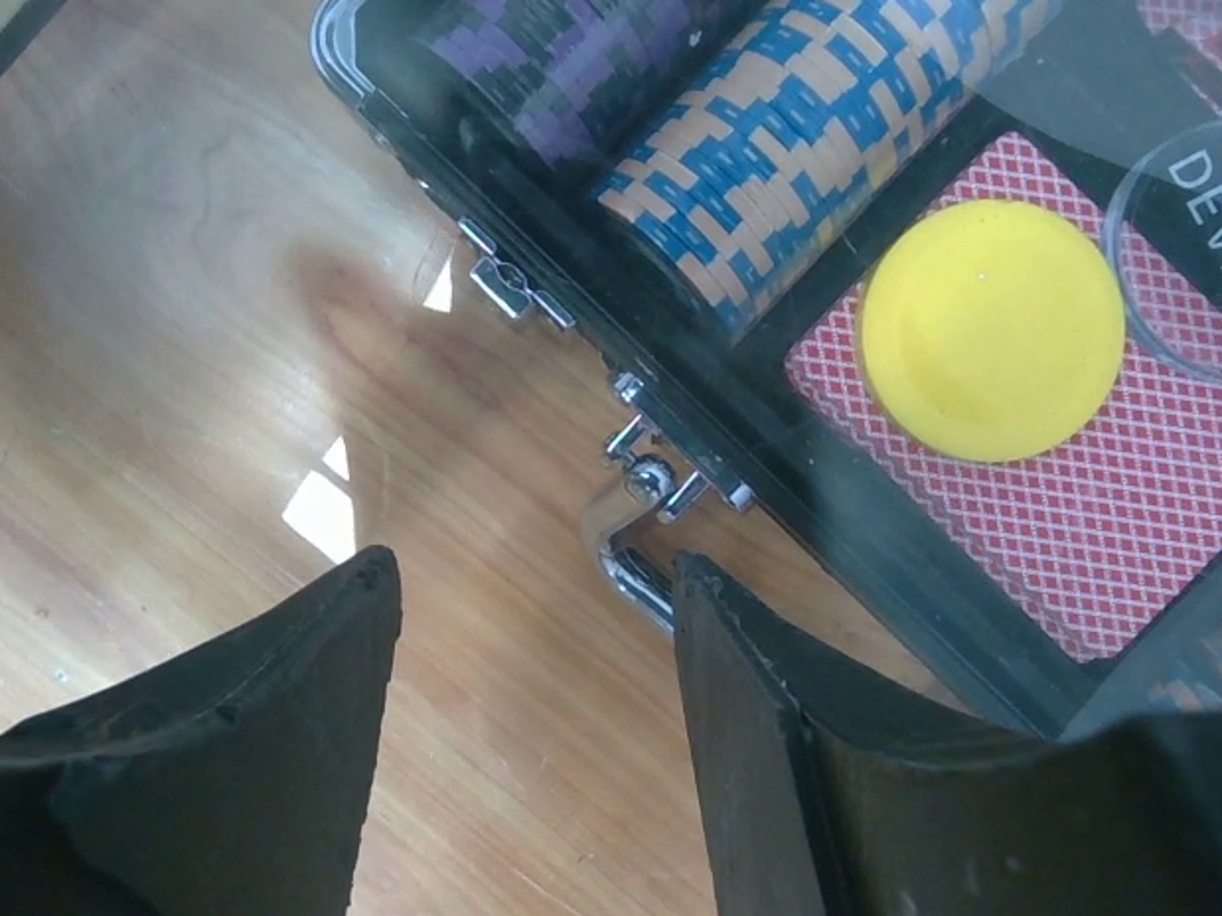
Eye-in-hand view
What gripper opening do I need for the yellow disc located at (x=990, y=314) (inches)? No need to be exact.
approximately 2 inches
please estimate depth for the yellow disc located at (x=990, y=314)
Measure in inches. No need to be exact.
approximately 6 inches
